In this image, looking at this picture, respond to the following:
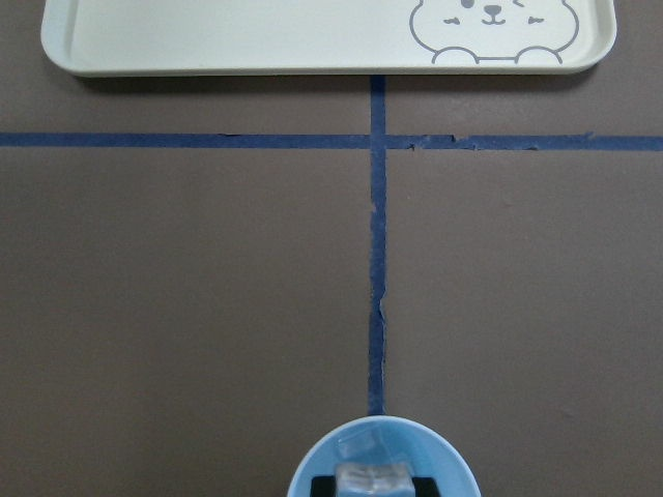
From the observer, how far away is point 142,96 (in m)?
0.320

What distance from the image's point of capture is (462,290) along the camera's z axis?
0.286 m

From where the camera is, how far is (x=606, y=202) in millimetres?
295

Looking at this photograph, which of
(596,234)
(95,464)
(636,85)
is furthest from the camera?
(636,85)

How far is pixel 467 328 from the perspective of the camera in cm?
28.1

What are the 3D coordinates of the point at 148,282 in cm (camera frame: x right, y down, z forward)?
(-11.2, 2.2, 29.3)

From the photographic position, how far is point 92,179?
0.308m

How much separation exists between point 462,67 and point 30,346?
1.046 ft

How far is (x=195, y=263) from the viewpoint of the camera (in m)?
0.294

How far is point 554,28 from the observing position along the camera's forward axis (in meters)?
0.321

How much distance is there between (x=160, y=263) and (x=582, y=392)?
25.9 cm

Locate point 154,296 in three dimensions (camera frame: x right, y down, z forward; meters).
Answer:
(-0.108, 0.030, 0.291)

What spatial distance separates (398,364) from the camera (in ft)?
0.909

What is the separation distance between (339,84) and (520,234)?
0.151 meters

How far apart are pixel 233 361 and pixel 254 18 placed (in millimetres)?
230

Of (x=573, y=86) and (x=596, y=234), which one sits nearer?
(x=596, y=234)

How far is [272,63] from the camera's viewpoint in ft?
1.052

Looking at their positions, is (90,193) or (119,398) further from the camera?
(90,193)

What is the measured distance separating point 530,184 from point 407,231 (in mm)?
83

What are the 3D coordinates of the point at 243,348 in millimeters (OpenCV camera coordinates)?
(-52, 60, 282)

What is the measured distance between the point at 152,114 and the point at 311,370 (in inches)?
7.71

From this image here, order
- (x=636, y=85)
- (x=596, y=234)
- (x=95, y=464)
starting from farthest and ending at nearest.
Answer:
(x=636, y=85) > (x=596, y=234) > (x=95, y=464)

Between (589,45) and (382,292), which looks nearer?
(382,292)
